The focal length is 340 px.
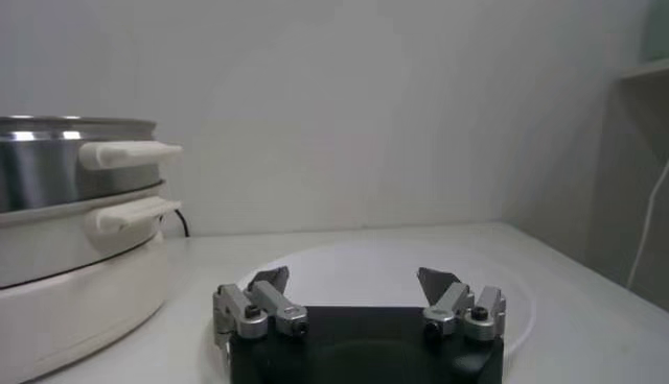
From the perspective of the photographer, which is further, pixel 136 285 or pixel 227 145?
pixel 227 145

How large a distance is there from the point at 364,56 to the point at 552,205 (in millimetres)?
499

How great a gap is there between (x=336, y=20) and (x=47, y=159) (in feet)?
1.745

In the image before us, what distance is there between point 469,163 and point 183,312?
57.9 centimetres

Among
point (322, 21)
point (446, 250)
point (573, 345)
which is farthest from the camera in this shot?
point (322, 21)

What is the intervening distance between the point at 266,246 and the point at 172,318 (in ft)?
0.852

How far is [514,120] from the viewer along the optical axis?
685 mm

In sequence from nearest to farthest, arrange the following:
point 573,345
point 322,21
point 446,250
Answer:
1. point 573,345
2. point 446,250
3. point 322,21

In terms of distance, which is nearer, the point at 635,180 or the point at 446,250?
the point at 446,250

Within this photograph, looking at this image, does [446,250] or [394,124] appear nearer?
[446,250]

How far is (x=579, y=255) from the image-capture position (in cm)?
74.2

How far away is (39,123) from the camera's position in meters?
0.273

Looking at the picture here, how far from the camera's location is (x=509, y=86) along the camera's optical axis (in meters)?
0.672

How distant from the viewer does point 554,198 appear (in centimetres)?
71.6

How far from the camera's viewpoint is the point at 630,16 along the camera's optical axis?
2.129 ft

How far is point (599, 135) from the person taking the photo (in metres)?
0.692

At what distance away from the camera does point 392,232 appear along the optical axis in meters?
0.693

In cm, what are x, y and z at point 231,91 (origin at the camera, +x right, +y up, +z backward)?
(-21.1, 20.2, -67.5)

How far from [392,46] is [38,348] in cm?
65.9

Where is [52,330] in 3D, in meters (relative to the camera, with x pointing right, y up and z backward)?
(-0.242, -0.116, -0.288)

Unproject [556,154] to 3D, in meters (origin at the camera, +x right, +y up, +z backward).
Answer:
(0.449, 0.079, -0.699)

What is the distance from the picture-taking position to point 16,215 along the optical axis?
0.861 feet
